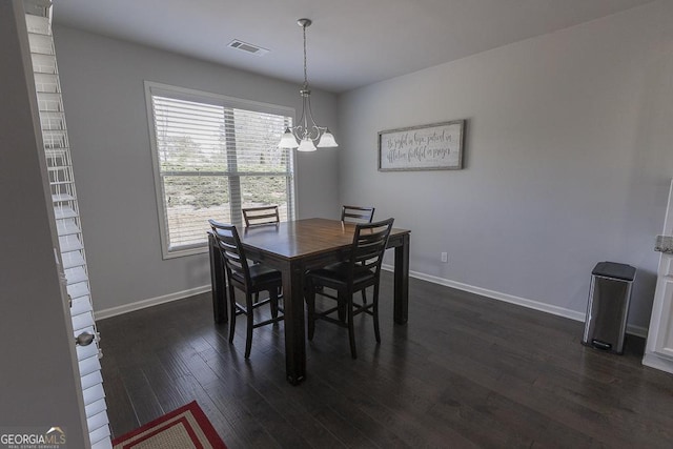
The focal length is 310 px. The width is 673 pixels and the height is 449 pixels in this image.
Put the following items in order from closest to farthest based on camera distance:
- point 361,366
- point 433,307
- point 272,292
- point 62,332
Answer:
point 62,332 < point 361,366 < point 272,292 < point 433,307

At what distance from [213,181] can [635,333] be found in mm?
4231

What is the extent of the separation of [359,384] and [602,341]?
1.89 m

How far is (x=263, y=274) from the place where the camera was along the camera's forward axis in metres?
2.36

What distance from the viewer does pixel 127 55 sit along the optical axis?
285 cm

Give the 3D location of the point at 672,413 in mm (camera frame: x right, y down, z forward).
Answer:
(1864, 1050, 1714)

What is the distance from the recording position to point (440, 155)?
11.7 feet

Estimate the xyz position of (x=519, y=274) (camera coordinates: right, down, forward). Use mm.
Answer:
(1854, 510, 3121)

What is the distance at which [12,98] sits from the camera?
0.47m

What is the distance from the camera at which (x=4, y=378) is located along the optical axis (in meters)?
0.49

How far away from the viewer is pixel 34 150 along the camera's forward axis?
500 mm

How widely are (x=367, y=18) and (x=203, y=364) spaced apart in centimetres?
290

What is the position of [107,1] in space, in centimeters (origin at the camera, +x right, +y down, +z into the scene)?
(-162, -158, 219)

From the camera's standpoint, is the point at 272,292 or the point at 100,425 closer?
the point at 100,425

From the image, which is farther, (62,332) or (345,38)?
(345,38)

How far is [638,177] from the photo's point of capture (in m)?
2.43

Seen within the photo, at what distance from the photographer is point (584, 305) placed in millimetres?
2754

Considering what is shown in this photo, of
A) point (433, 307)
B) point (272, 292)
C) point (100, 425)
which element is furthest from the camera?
point (433, 307)

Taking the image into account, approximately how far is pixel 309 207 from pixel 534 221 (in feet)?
9.15

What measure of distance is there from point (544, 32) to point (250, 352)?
362 cm

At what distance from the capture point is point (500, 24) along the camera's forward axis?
2559 millimetres

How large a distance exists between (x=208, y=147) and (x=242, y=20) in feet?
4.71

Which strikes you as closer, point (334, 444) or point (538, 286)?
point (334, 444)
